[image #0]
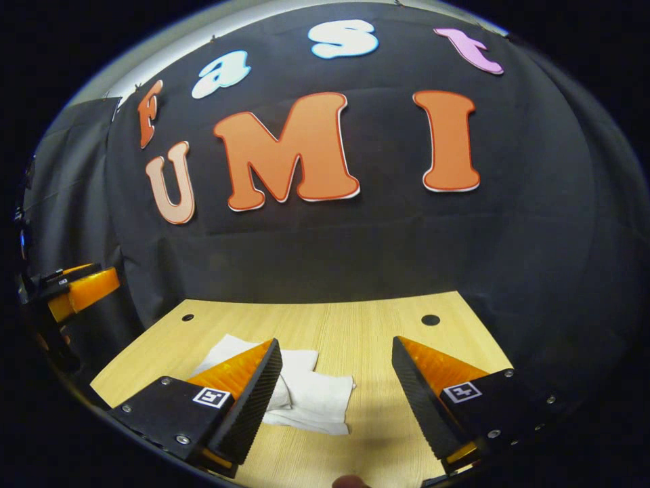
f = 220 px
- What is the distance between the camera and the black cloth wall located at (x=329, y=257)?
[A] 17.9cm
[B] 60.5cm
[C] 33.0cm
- B
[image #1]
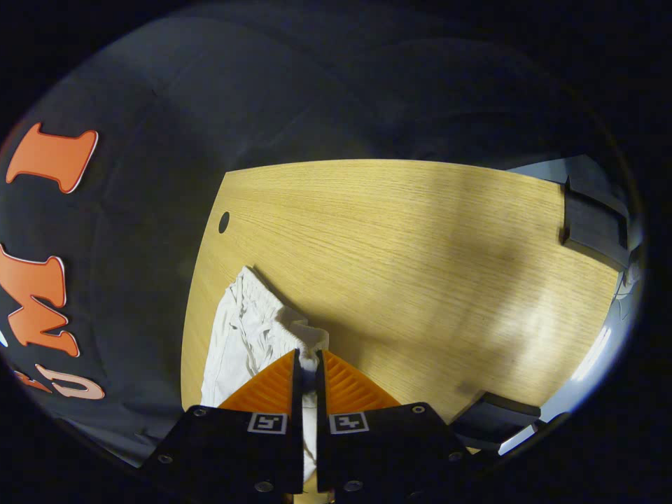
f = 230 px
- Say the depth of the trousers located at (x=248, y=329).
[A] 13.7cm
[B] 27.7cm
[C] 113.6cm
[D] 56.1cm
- B
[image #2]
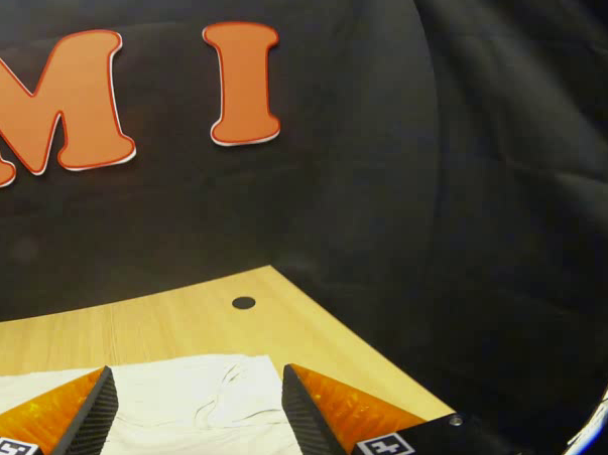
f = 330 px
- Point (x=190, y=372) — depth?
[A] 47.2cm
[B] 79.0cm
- A
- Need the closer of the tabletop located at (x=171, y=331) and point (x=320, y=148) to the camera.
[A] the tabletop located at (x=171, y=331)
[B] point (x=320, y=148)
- A
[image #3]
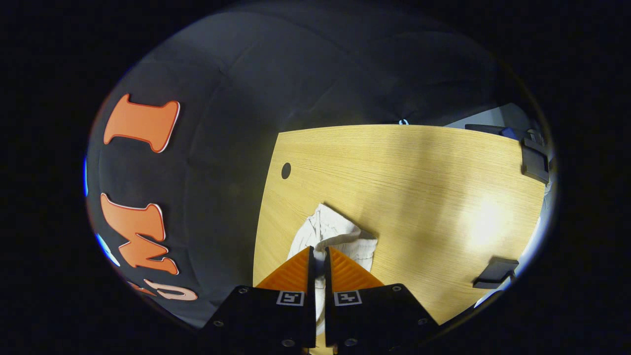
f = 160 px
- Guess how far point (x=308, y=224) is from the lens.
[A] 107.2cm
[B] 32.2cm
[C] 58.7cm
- B
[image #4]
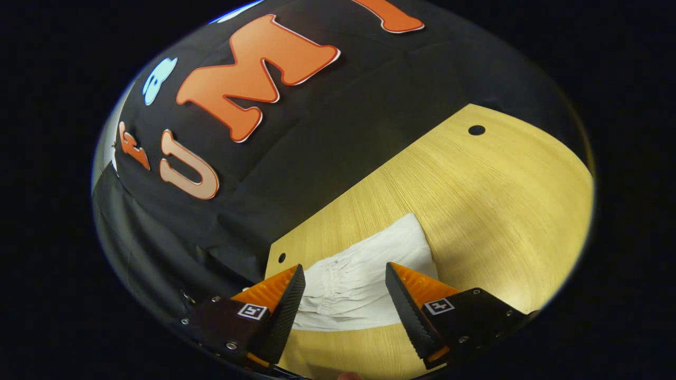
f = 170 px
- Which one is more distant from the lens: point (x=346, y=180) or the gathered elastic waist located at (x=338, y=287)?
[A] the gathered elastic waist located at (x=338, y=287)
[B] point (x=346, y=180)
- B
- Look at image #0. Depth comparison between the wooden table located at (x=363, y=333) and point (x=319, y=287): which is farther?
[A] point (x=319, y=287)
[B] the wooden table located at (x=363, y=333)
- A
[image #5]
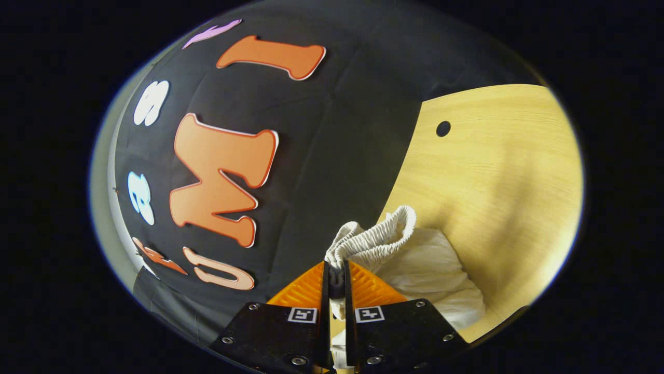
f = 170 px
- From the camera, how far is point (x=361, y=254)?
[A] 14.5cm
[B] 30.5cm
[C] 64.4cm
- A
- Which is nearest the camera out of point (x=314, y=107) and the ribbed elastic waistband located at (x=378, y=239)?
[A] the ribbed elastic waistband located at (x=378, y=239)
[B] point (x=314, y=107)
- A
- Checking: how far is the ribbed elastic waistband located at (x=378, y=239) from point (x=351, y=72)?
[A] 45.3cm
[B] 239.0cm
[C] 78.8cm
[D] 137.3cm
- A
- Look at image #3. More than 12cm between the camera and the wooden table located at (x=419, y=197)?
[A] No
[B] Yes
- B
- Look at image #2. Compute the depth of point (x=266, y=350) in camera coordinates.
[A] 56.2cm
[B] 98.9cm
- A
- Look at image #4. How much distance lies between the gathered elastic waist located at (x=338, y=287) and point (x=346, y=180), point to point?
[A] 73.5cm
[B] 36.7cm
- B
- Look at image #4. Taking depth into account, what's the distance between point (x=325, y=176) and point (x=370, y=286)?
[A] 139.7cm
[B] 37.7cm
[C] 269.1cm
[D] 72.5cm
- B
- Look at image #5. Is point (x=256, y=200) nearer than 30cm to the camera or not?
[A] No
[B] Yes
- A
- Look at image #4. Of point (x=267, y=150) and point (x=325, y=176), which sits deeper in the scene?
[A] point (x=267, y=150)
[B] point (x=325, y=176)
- B
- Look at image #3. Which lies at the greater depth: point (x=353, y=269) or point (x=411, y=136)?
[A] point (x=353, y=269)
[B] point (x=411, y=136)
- B
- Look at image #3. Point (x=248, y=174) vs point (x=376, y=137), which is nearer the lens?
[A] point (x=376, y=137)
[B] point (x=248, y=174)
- A
